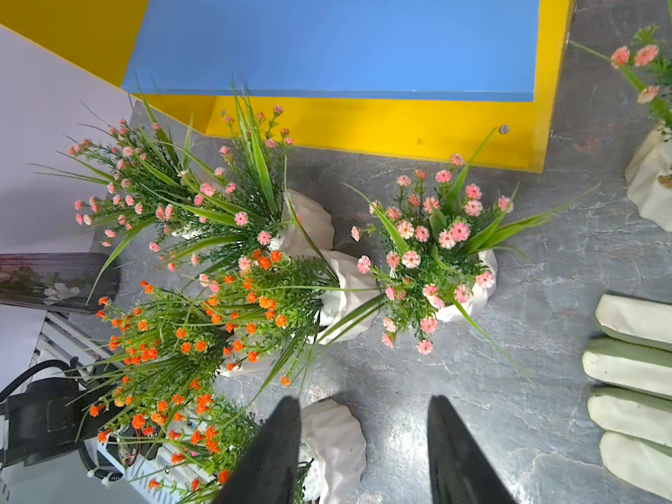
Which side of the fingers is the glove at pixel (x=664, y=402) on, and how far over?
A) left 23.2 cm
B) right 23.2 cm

B

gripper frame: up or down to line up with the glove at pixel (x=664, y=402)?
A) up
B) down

B

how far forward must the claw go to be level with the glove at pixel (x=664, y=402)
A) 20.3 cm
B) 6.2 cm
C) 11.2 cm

C

